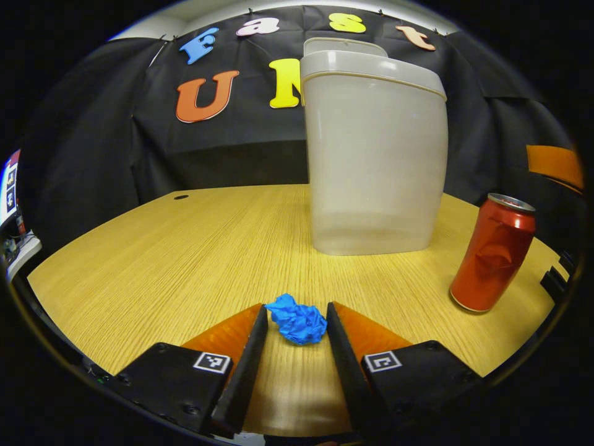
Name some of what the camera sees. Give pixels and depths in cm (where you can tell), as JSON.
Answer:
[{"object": "pale bin", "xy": [373, 155], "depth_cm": 18.6}, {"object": "blue crumpled paper", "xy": [297, 321], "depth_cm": 12.3}, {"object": "dented red pop can", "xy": [494, 254]}, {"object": "wooden desktop", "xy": [184, 248], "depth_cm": 26.6}]

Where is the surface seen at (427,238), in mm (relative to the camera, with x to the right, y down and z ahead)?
(186, 24, 236)

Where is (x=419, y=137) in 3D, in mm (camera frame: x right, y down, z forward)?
(136, -110, 171)

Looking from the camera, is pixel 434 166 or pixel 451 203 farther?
pixel 451 203

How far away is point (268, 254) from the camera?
0.255 metres

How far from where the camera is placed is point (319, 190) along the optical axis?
222 millimetres

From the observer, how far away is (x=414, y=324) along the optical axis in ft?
0.420

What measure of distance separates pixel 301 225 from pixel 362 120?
0.731 ft

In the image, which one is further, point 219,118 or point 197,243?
point 219,118

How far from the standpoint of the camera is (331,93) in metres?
0.159

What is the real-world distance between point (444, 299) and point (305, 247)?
19.5cm

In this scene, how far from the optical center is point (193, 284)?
0.190 metres

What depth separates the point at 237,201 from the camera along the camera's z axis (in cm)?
50.5

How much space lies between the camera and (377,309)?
0.154 m

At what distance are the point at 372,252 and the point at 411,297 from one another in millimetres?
93

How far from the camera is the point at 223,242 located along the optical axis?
287mm

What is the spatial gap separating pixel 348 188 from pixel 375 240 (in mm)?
86

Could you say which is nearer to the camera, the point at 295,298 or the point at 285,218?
the point at 295,298
